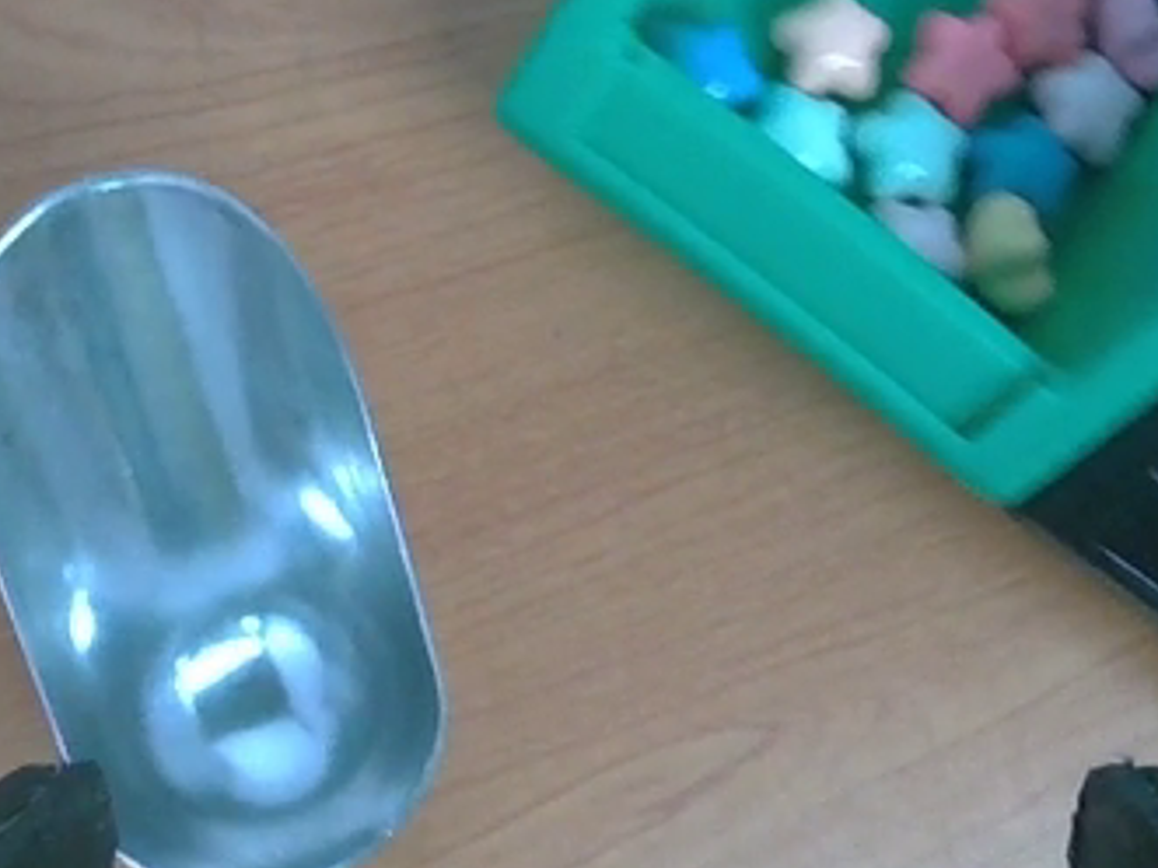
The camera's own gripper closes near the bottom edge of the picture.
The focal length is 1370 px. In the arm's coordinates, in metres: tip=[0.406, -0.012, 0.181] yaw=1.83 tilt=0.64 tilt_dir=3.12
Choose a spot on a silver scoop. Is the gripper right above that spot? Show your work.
Silver scoop: pixel (278, 572)
Spot straight below the gripper: (428, 707)
Error right in the image ~ -0.025 m
Error up in the image ~ 0.022 m
Image right, in the arm's axes = (cos(yaw), sin(yaw)) = (cos(1.83), sin(1.83)) = (-0.256, 0.967)
Image up, in the arm's axes = (-sin(yaw), cos(yaw)) = (-0.967, -0.256)
Move = error right * image right + error up * image up = -0.025 * (-0.256, 0.967) + 0.022 * (-0.967, -0.256) = (-0.015, -0.030) m
Target = tip + move = (0.406, -0.012) + (-0.015, -0.030) = (0.391, -0.042) m
Distance to move = sqrt((-0.015)**2 + (-0.030)**2) = 0.034 m
Lined up (within 0.02 m)? 0.034 >= 0.02, so no
